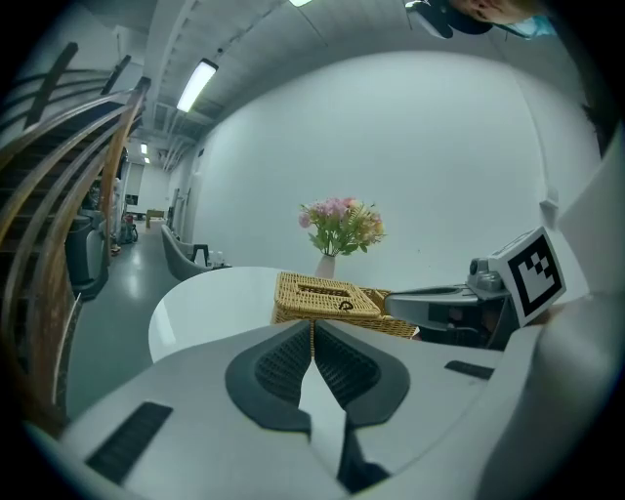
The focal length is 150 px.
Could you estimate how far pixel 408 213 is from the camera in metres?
0.505

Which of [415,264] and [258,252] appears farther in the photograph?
[258,252]

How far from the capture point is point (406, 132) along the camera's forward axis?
48.6 centimetres

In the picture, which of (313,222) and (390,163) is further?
(390,163)

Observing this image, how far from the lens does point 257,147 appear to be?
1057 millimetres

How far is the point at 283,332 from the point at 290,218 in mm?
774

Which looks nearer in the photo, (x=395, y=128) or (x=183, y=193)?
(x=395, y=128)

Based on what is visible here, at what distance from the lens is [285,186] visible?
0.851m

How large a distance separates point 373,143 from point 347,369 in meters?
0.798

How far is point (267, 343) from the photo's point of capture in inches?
2.67

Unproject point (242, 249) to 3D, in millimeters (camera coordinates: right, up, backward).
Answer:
(-535, -5, -1067)

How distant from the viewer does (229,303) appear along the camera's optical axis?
30.6cm

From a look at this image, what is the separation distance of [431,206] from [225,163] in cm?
189.4

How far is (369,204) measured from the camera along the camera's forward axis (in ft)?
1.927

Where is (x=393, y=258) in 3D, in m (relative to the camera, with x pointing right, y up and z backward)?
(0.315, -0.037, -0.535)

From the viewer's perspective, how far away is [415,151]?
0.476 m

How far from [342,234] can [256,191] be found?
0.870 metres
